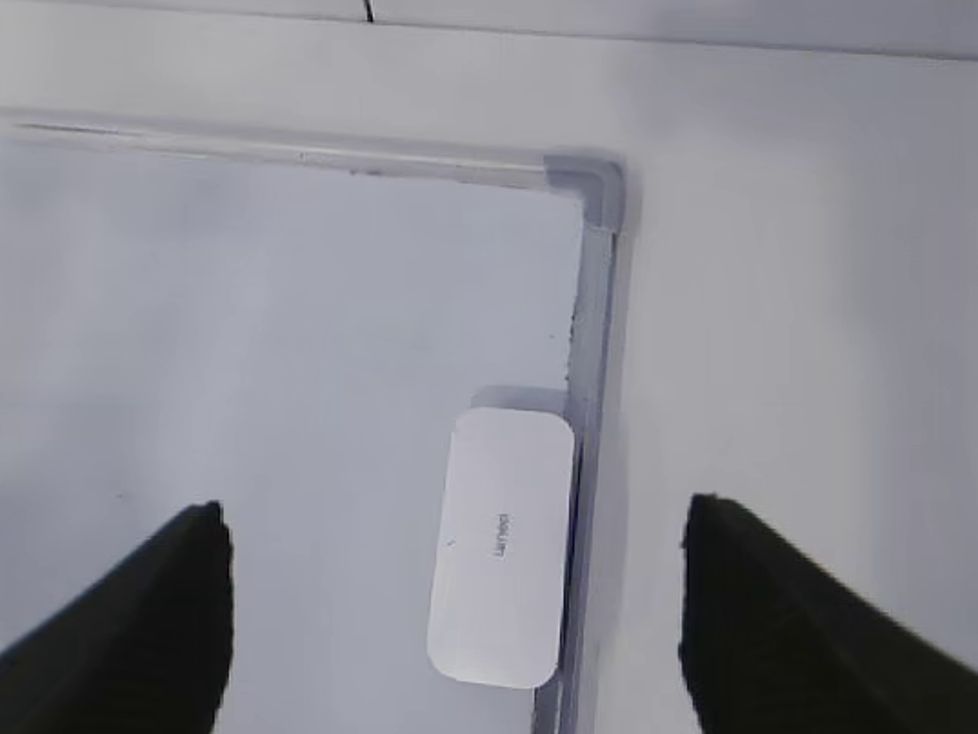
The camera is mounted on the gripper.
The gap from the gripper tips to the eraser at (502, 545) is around 306 millimetres.
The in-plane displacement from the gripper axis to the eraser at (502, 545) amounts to 28 millimetres to the right and 177 millimetres down.
